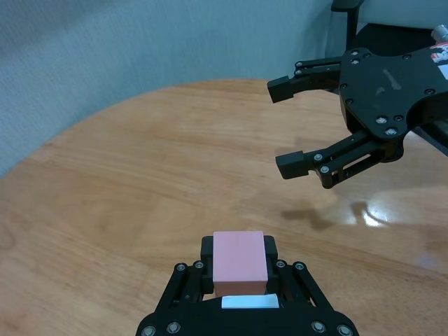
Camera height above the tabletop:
24.6 centimeters
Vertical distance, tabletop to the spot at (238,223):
0.0 centimeters
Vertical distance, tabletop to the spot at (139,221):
0.0 centimeters
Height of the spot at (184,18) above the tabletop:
3.4 centimeters
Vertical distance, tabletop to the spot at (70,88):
4.4 centimeters
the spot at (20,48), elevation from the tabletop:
12.0 centimeters
